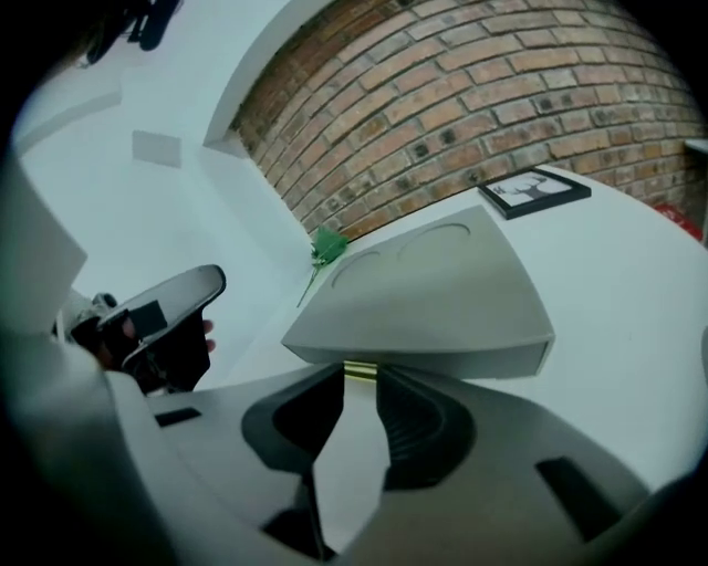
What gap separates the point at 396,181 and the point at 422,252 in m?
0.37

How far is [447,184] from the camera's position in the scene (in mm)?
382

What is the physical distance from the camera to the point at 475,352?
70 millimetres

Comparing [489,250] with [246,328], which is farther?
[246,328]

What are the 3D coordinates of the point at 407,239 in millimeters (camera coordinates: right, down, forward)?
(61, -52, 205)

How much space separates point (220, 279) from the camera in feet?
0.36

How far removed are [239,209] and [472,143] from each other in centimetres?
71.8

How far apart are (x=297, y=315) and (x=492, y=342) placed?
36.9 cm

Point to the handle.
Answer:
(360, 368)

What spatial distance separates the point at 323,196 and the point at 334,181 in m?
0.07

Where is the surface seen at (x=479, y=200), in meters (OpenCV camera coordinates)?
(0.250, -0.167, 0.285)

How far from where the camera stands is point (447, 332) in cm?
8.6

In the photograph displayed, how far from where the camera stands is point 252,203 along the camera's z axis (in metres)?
0.51

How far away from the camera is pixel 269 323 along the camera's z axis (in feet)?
1.46

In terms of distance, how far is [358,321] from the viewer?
0.14 m

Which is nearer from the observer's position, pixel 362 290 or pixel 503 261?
pixel 503 261

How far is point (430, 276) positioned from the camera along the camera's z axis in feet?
0.42

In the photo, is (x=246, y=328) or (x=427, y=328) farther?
(x=246, y=328)
